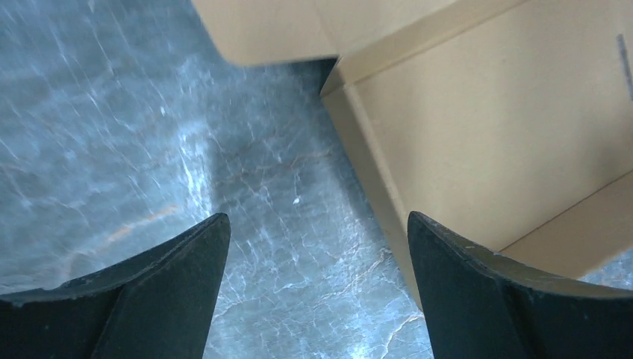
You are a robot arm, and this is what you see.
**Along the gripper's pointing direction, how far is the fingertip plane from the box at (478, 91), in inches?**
5.2

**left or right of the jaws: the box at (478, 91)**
right

